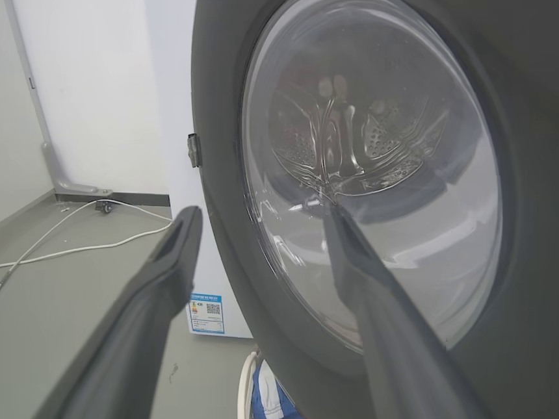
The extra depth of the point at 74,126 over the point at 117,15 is 19 cm.
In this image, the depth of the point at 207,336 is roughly 72 cm.
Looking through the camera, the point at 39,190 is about 111 cm away.
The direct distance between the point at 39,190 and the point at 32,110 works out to 28 cm.
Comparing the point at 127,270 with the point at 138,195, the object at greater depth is the point at 138,195.
